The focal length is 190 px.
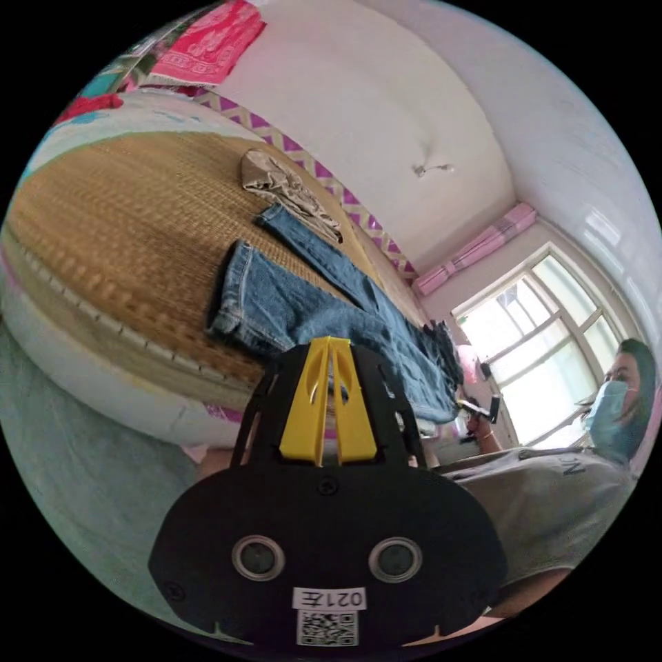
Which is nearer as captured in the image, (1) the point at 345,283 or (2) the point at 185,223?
(2) the point at 185,223

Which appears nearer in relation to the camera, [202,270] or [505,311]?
[202,270]

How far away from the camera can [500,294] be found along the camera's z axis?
71.95 inches

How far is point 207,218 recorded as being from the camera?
0.207 metres

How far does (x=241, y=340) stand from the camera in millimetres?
138

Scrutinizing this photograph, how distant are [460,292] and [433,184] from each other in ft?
4.426

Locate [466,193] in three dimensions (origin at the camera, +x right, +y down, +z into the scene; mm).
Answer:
(1644, -1751, 1658)

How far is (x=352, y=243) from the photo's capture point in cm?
86.7

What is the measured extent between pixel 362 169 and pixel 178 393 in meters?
2.294

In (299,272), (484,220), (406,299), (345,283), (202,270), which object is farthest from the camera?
(484,220)

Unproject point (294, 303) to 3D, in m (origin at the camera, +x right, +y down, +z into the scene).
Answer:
(-0.048, -0.040, 0.234)

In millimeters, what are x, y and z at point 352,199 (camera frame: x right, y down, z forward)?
(212, -1456, 1777)

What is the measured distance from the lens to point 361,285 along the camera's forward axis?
0.553 meters

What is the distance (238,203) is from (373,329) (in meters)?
0.360

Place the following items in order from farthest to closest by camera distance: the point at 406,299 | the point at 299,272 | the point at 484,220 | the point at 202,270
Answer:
the point at 484,220 → the point at 406,299 → the point at 299,272 → the point at 202,270

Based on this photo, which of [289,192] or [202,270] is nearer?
[202,270]

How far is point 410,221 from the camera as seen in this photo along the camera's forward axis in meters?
2.016

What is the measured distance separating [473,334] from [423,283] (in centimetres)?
91.0

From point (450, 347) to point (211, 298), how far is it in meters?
1.232

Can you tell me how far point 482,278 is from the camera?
1.942m

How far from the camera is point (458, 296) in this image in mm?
2120

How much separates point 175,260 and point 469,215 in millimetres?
3009

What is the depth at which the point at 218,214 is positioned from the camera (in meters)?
0.232
